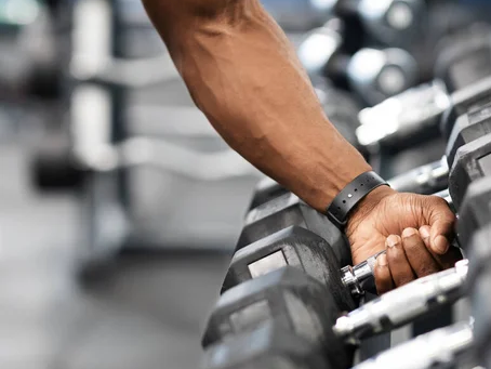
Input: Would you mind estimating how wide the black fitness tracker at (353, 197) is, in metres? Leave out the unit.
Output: 0.021
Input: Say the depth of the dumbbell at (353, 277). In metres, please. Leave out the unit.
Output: 1.200
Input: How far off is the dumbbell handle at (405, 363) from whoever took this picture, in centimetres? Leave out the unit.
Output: 98.9
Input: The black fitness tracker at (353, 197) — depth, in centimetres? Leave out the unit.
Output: 130.8
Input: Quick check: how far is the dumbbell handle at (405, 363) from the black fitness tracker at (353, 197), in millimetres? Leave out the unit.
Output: 344
